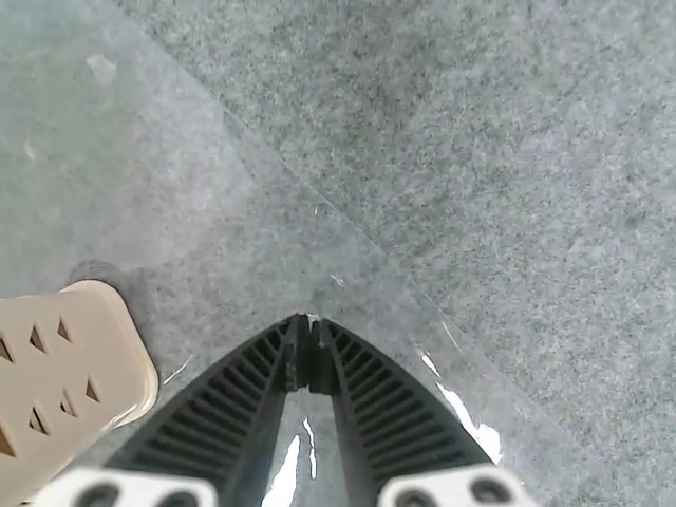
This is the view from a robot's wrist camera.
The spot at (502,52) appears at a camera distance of 22 centimetres.
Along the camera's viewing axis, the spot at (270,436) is 11 centimetres out.
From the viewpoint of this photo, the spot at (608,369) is 23 centimetres away.
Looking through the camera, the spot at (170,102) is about 23 centimetres away.
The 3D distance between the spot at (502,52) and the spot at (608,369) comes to 16 centimetres.
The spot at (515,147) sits 22 centimetres from the camera.
